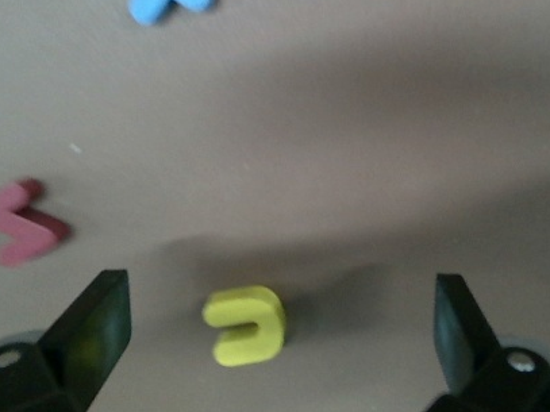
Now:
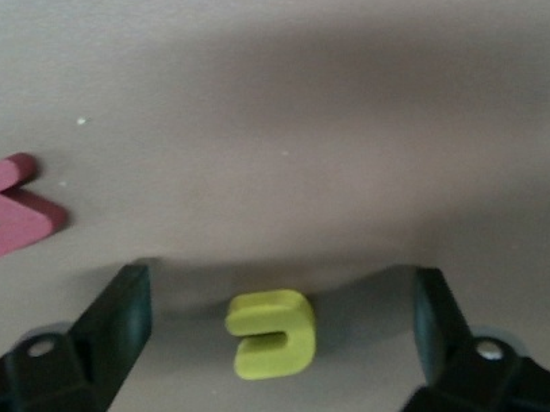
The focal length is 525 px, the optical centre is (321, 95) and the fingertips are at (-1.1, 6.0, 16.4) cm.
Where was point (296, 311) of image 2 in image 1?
[265, 303]
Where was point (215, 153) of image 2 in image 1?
[191, 170]
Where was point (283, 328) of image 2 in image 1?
[254, 320]
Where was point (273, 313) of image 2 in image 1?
[245, 306]
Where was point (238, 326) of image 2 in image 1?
[215, 318]
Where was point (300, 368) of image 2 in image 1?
[271, 354]
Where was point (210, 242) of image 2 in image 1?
[190, 246]
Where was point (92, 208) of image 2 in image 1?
[90, 222]
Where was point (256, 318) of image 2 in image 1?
[230, 311]
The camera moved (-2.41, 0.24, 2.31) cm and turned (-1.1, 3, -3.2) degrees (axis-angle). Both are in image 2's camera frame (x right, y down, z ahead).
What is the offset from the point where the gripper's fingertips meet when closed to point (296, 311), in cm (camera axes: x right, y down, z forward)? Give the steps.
Same point in image 1: (265, 303)
Lens distortion: small
Corrected for the turn = (265, 303) rotated by (1.1, -3, 3.2) degrees = (226, 289)
Shift in x = 226 - 296 = -70 px
Pixels from centre = 226 - 321 = -95 px
Depth = (focal length * move right - pixels from centre * move ahead) / shift = (525 * (-2.41) - (-95) * 2.31) / (-70) = (-1265.25 - (-219.45)) / (-70) = -1045.8 / (-70) = 14.9 cm
Right of the camera = (x - centre x) * depth / focal length = (296 - 321) * 14.9 / 525 = -0.7 cm
Down from the camera = (y - centre y) * depth / focal length = (311 - 95) * 14.9 / 525 = 6.1 cm
From the fingertips = (right, down, depth) - fingertips = (-0.7, 6.1, 14.9) - (-1.1, 6.0, 16.4) = (0.4, 0.1, -1.5) cm
Is that point where the fingertips would close? yes
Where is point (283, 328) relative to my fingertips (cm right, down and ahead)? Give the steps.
Same point in image 1: (254, 320)
Lens distortion: small
Corrected for the turn = (254, 320) rotated by (1.1, -3, 3.2) degrees = (214, 305)
Shift in x = 214 - 283 = -69 px
Pixels from centre = 214 - 321 = -107 px
Depth = (focal length * move right - pixels from centre * move ahead) / shift = (525 * (-2.41) - (-107) * 2.31) / (-69) = (-1265.25 - (-247.17)) / (-69) = -1018.08 / (-69) = 14.8 cm
Right of the camera = (x - centre x) * depth / focal length = (283 - 321) * 14.8 / 525 = -1.1 cm
Down from the camera = (y - centre y) * depth / focal length = (328 - 95) * 14.8 / 525 = 6.6 cm
From the fingertips = (right, down, depth) - fingertips = (-1.1, 6.6, 14.8) - (-1.1, 6.0, 16.4) = (0.0, 0.6, -1.6) cm
Is that point where the fingertips would close? yes
